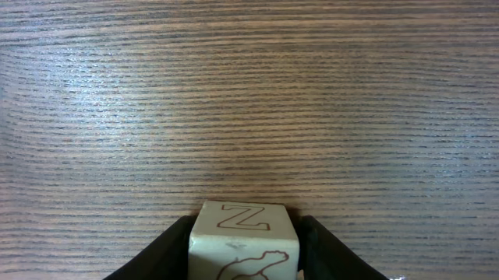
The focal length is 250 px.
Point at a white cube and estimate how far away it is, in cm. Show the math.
Pixel: (243, 240)
Edges: (189, 240), (298, 240)
Apparent size = 298 - 189 = 109 px
Real size ≈ 3.1 cm
Depth = focal length * real size / apparent size = 250 * 3.1 / 109 = 7.1 cm
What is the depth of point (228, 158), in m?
0.097
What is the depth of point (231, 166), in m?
0.097
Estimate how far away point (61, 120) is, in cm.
9.5
